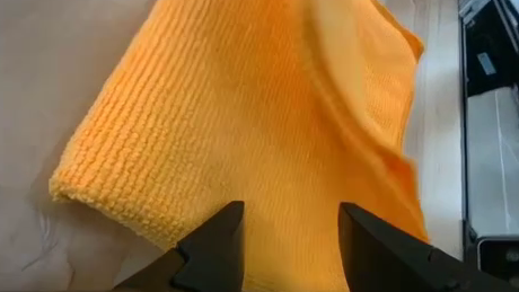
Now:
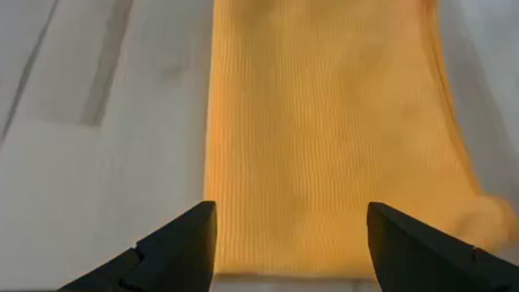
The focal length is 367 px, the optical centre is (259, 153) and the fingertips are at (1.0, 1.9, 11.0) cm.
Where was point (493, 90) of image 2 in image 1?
[424, 162]
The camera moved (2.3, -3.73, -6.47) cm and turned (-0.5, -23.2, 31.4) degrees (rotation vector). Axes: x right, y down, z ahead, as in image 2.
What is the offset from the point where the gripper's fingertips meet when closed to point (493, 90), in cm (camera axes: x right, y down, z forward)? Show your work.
Same point in image 1: (424, 162)
Lens distortion: small
With the camera's turn undone = (424, 162) rotated by (0.5, 23.2, -31.4) degrees = (618, -4)
Parallax in x = 618 - 493 = 125 px
Pixels from centre = 618 - 259 = 359 px
Depth = (focal length * move right - pixels from centre * move ahead) / parallax = (367 * 2.3 - 359 * (-6.47)) / 125 = (844.1 - (-2322.73)) / 125 = 3166.83 / 125 = 25.3 cm
Right of the camera ~ 16.4 cm
Down from the camera ~ -4.4 cm
Offset = (right, down, depth) - fingertips = (16.4, -4.4, 25.3) - (1.0, 1.9, 11.0) = (15.4, -6.3, 14.3) cm
If I closed now, would that point be between the fingertips? no
